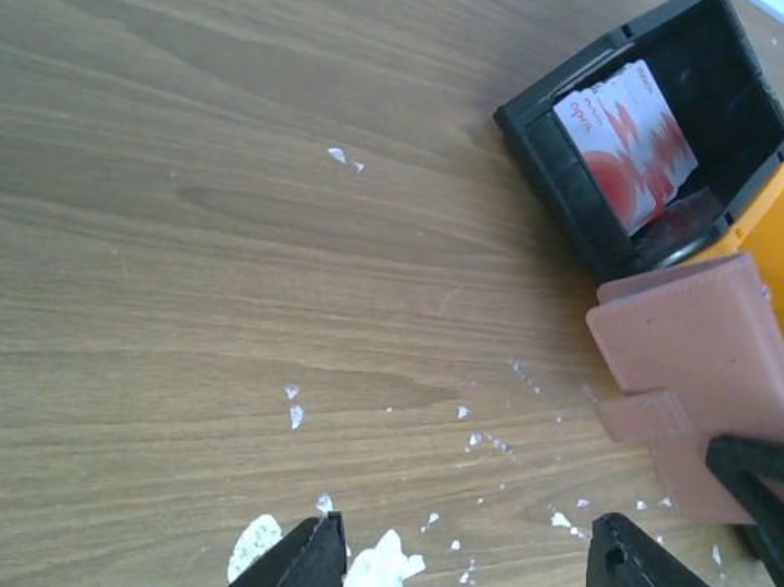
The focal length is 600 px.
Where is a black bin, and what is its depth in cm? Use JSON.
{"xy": [694, 47], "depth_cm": 39.0}
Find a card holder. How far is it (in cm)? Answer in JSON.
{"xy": [687, 333], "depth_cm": 22.6}
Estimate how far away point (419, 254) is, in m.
0.298
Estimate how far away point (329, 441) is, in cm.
25.5
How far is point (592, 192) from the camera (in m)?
0.318
